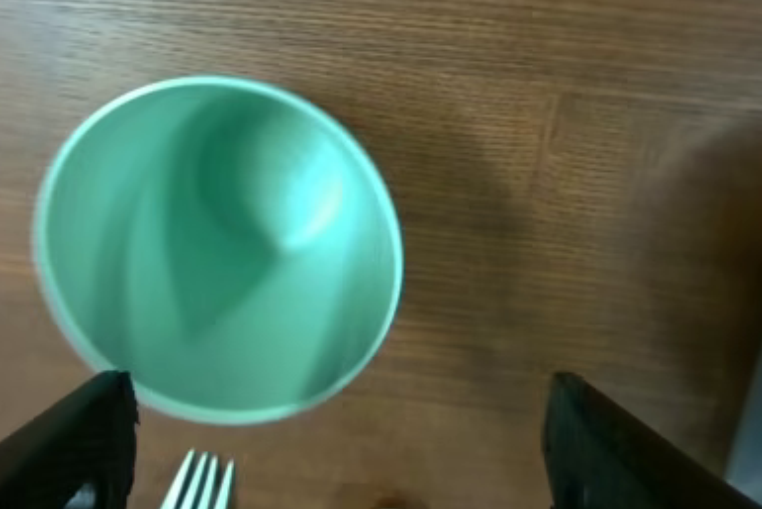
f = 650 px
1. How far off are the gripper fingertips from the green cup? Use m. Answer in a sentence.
The green cup lies roughly 0.120 m from the fingertips.
